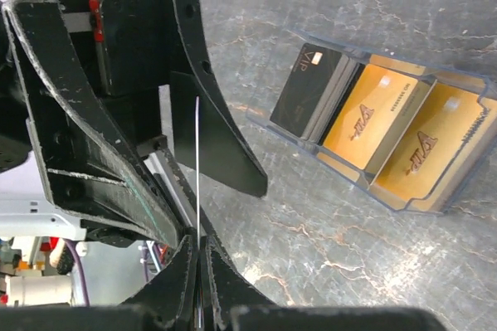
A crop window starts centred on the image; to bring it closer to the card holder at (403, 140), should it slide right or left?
right
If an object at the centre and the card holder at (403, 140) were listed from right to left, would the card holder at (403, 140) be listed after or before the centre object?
before
